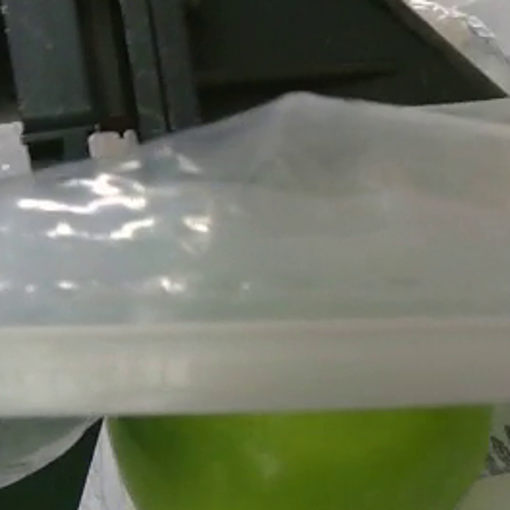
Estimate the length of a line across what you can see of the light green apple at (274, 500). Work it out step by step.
Actual size ≈ 5.8 cm
Edges: (135, 505), (465, 494)
Apparent size = √((465 − 135)² + (505 − 494)²) = 330 px
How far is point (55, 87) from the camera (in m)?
0.110
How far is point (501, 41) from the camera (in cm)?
19.1
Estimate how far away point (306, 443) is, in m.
0.117
